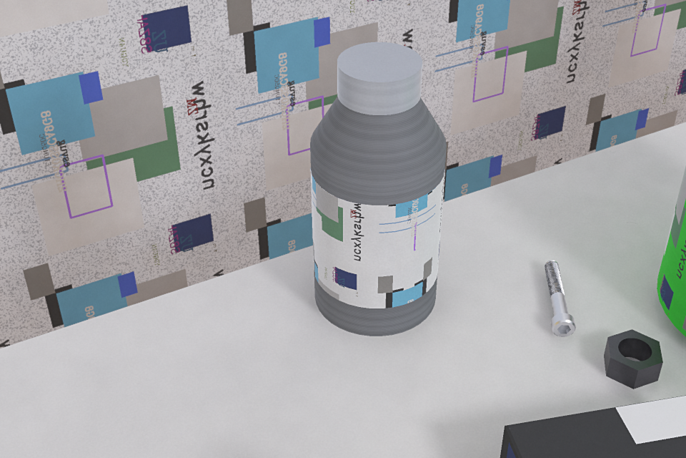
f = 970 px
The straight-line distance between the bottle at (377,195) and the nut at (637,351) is 12.1 cm.
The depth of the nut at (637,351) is 37.2 cm.
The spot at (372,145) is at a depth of 33.8 cm.
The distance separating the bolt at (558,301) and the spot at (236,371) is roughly 13.2 cm.
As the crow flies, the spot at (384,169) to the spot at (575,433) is 10.9 cm.
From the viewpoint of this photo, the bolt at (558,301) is 39.0 cm away.
